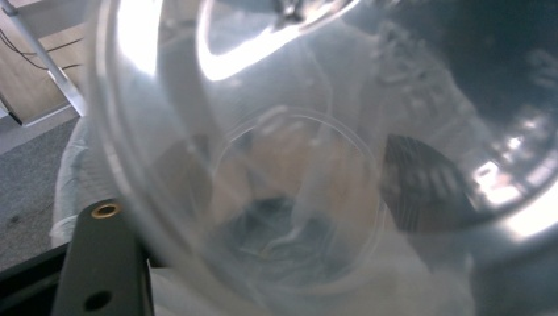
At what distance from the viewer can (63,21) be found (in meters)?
1.361

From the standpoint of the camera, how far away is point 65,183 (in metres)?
0.137

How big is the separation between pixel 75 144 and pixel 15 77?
1.969 meters

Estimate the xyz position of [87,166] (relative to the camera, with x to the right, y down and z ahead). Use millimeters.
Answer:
(-102, 4, 150)

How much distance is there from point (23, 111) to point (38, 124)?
14.3 cm

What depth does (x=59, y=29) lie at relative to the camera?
1369mm

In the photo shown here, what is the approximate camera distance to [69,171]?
0.464ft

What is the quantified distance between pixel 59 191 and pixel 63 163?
17mm

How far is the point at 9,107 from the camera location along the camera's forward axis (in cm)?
141.0

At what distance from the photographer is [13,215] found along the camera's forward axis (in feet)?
3.530

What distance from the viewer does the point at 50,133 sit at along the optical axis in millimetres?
1318

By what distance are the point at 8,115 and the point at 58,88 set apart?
27.4 centimetres

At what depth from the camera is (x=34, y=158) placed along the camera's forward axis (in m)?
1.235

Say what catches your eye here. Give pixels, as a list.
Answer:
- clear plastic cup [290, 198]

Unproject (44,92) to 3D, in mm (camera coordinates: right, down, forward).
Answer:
(-1223, -341, 1474)
